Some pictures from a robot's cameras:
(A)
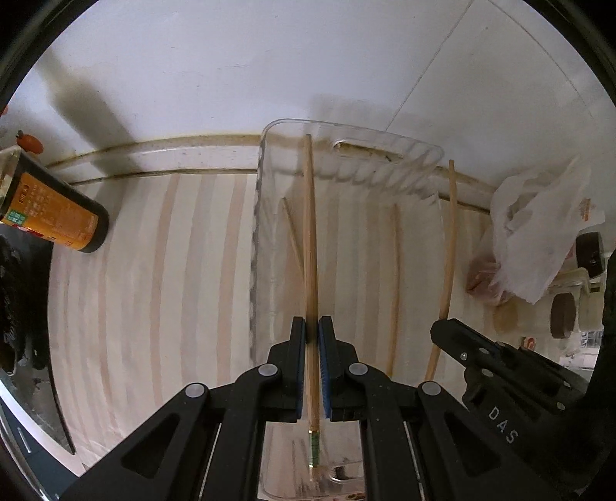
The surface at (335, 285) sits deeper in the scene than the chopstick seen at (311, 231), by 9.1 cm.
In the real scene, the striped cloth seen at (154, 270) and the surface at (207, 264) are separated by 6.6 cm, point to point.
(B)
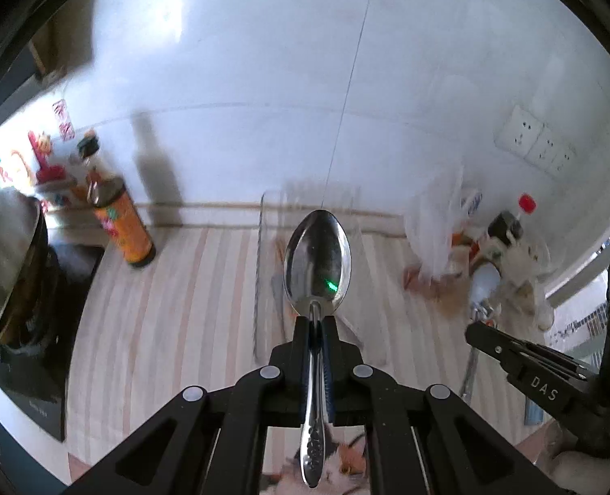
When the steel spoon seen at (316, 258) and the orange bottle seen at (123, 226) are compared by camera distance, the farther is the orange bottle.
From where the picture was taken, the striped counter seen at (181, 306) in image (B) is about 36.3 cm away.
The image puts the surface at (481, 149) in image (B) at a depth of 32.5 cm.
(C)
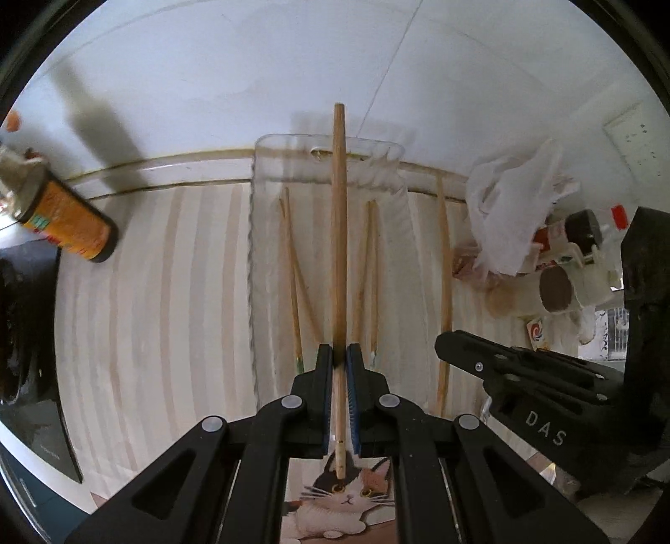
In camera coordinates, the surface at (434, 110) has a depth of 20.2 cm.
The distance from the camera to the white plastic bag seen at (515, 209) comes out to 22.8 cm.
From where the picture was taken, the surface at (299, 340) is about 27.7 cm away.
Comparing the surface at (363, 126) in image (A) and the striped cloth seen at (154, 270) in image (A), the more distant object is the striped cloth seen at (154, 270) in image (A).
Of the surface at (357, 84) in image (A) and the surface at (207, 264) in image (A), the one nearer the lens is the surface at (357, 84) in image (A).
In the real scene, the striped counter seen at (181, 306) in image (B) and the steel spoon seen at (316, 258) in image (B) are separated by 32.2 cm, point to point.
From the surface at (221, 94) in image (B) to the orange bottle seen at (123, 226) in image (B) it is 24.7 cm.
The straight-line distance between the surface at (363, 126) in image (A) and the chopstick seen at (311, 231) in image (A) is 12.5 cm.
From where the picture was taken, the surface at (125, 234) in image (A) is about 21.8 cm away.
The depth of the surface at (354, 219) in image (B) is 47.2 cm.
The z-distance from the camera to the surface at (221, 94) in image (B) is 27.6 cm.
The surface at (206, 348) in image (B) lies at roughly 33.0 cm from the camera.
